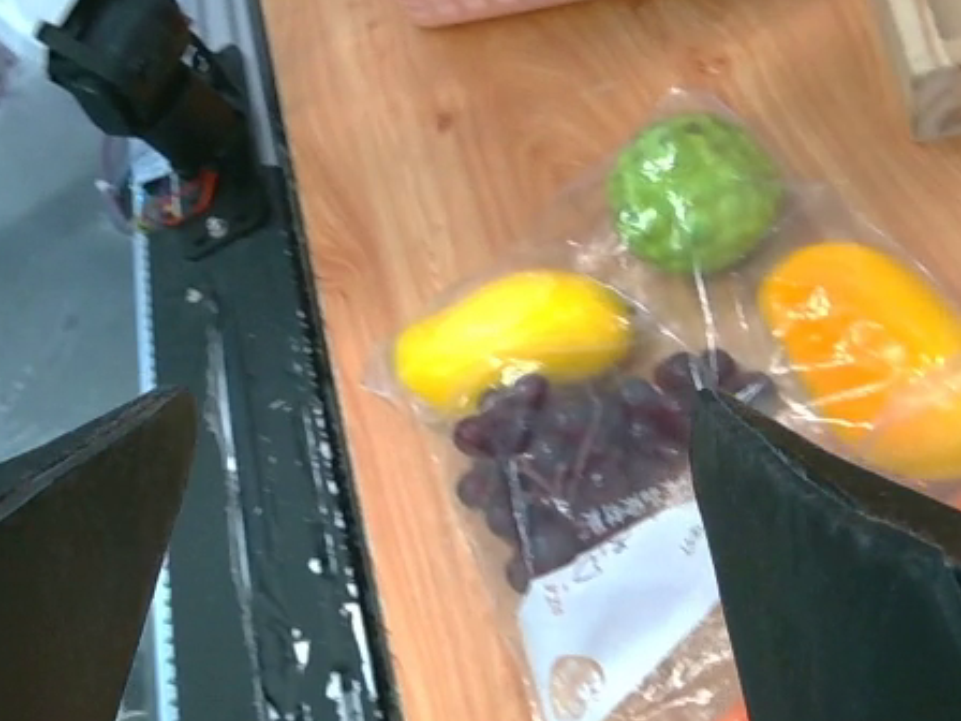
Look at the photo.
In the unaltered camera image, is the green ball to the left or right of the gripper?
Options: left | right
right

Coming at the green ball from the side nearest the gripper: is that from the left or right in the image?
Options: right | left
left

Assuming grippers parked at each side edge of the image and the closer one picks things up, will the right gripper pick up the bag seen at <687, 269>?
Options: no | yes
yes

